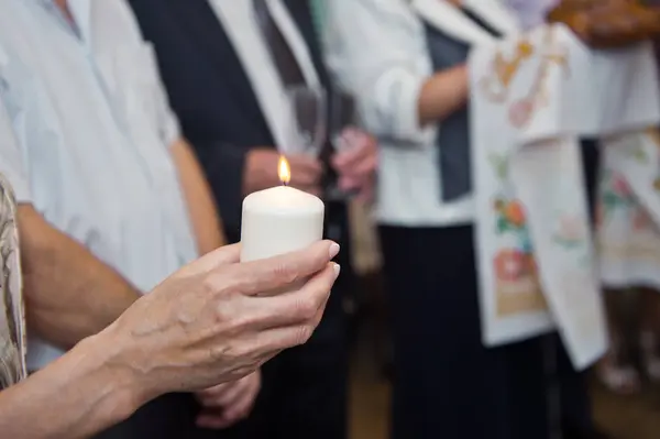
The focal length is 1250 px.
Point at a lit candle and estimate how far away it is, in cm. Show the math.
Position in the image: (279, 220)
Edge pixels: (241, 253), (312, 195)
Size in the image = sqrt((312 - 241)^2 + (253 - 195)^2) = 92 px
Physical size ≈ 6.6 cm
Depth = focal length * physical size / size in the image = 1250 * 6.6 / 92 = 89.7 cm
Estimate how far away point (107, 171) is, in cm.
115.8
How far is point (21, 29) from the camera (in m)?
1.091
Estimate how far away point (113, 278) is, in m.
1.150
